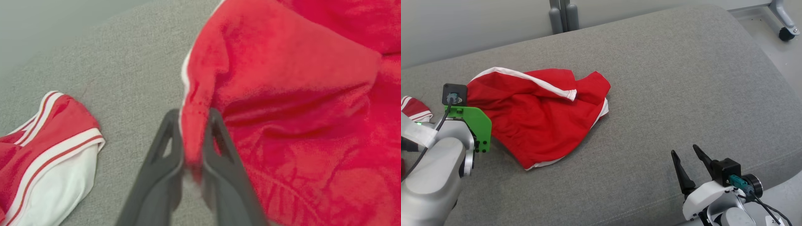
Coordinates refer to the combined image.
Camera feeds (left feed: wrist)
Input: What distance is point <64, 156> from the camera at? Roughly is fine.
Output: 24 centimeters.
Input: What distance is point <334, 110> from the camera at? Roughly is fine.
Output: 16 centimeters.
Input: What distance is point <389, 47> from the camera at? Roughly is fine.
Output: 17 centimeters.
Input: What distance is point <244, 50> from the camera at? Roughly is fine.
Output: 13 centimeters.
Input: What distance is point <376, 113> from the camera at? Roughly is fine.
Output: 17 centimeters.
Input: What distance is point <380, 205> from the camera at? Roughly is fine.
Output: 15 centimeters.
